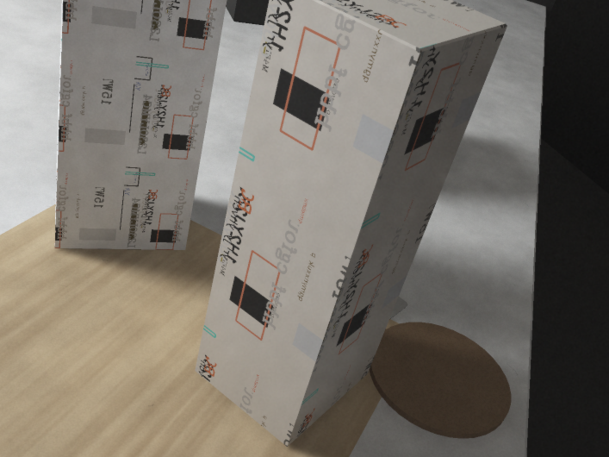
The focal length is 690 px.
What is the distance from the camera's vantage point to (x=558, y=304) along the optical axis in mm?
2099

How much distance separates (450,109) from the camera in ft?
0.912

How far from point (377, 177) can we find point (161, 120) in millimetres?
178

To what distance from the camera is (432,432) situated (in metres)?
0.371

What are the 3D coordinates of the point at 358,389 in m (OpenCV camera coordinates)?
(0.030, 0.090, 0.386)

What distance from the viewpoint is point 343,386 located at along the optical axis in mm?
368

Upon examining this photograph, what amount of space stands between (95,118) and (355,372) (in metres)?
0.197

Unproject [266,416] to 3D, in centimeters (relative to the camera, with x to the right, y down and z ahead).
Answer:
(-1.9, 9.4, 34.4)

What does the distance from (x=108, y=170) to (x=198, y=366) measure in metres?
0.125

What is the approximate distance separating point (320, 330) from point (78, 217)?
188mm

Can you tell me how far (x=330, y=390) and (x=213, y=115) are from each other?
33.4 centimetres

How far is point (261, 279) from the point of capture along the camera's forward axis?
1.024ft

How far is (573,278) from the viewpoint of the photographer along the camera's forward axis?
2.243m

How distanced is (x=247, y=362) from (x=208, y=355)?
0.028m

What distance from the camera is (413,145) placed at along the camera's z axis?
0.266 meters

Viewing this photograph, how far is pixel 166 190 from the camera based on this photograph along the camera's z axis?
41.8 centimetres

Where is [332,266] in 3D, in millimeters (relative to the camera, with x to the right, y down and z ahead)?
(12, 15, 283)

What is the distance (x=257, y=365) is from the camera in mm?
335
